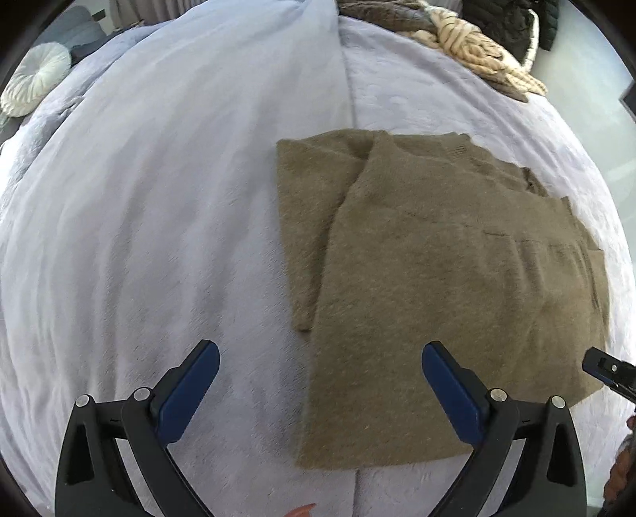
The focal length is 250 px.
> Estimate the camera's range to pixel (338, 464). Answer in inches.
5.2
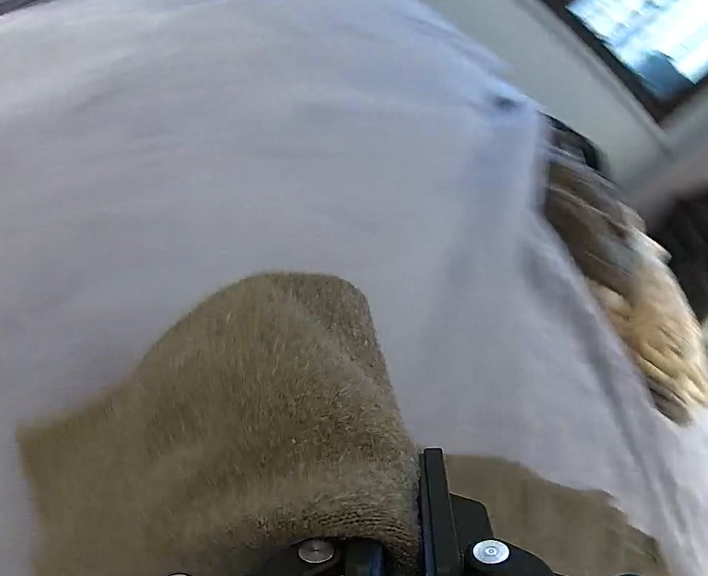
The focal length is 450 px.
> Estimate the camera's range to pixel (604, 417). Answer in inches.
16.9
